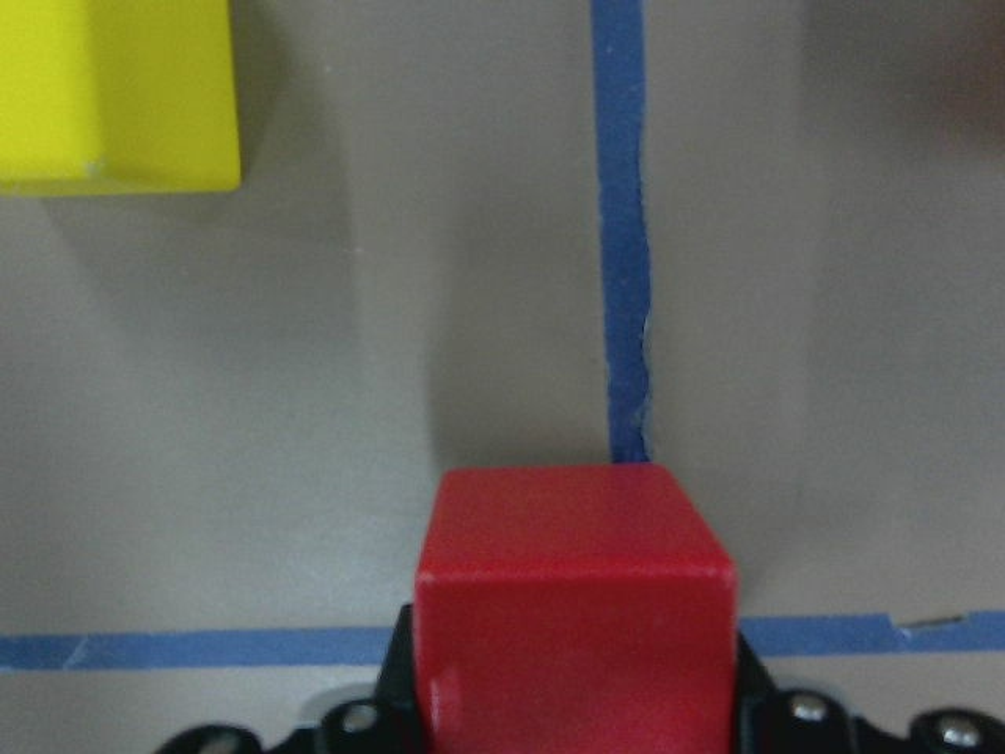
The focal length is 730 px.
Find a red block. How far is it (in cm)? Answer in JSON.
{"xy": [573, 619], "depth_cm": 11.3}
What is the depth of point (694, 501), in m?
0.159
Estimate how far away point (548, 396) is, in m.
0.157
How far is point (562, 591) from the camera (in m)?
0.112
